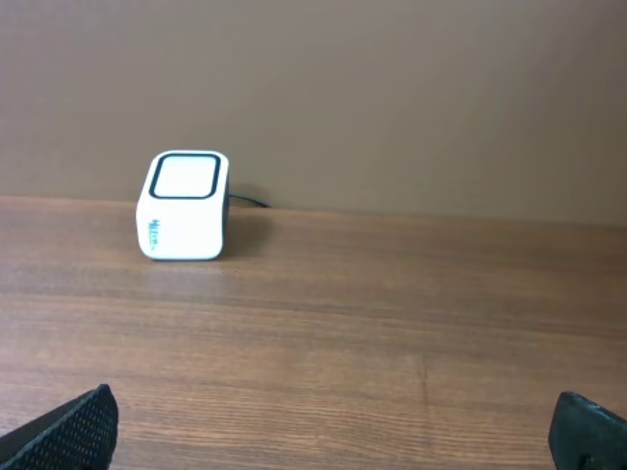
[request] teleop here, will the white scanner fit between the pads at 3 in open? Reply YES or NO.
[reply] NO
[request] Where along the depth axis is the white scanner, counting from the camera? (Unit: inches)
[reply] 18.9
